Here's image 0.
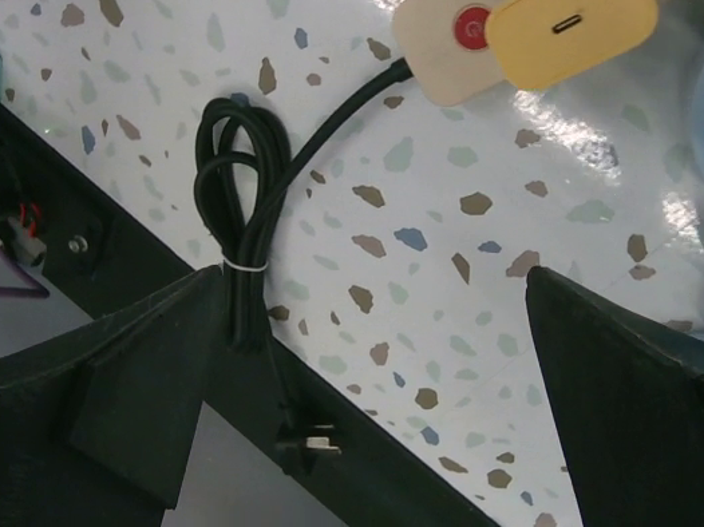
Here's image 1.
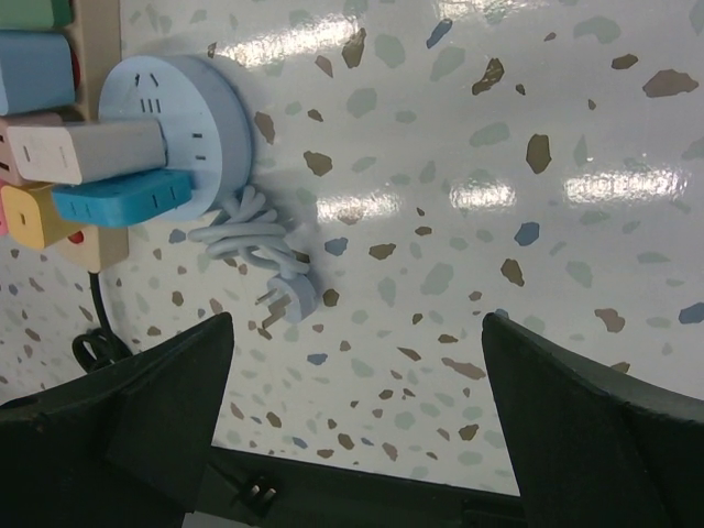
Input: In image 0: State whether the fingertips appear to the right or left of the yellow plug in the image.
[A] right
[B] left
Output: B
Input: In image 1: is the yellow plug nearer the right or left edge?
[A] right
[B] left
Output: B
